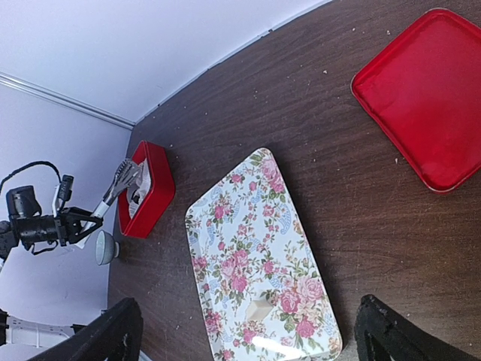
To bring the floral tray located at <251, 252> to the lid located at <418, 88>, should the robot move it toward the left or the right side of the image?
Right.
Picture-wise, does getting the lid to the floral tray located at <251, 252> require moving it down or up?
Down.
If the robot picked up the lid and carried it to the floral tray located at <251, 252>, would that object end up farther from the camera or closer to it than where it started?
Farther.
